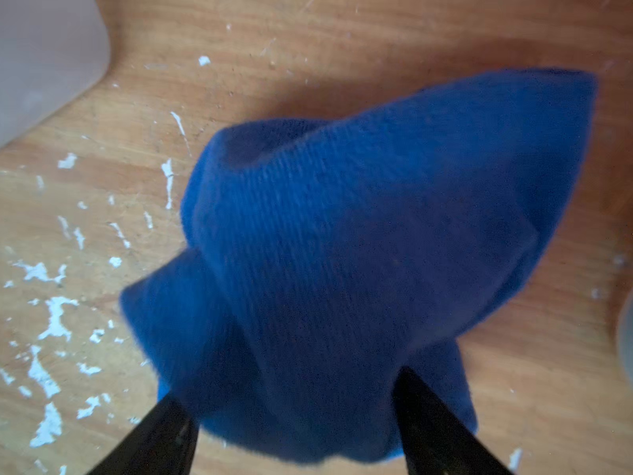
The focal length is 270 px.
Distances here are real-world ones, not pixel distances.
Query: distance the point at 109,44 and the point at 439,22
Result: 13.6cm.
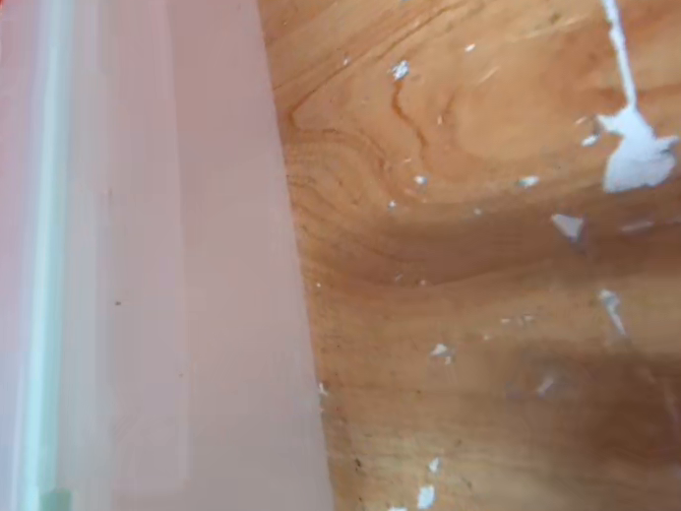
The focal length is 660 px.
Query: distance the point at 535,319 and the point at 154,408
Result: 7.1cm.
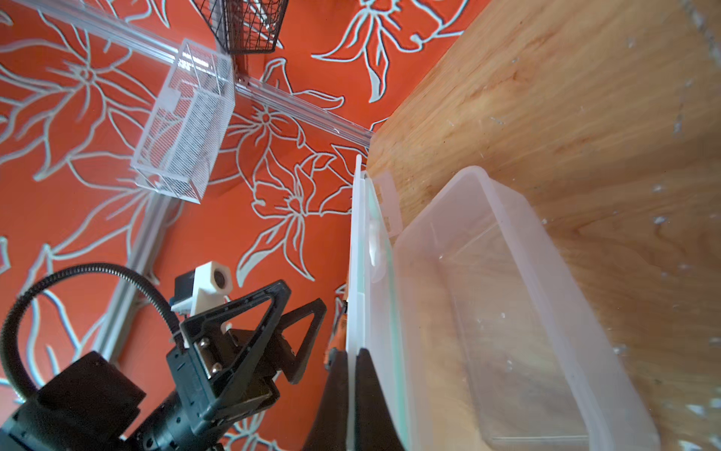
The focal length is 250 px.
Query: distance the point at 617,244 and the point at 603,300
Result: 3.5cm.
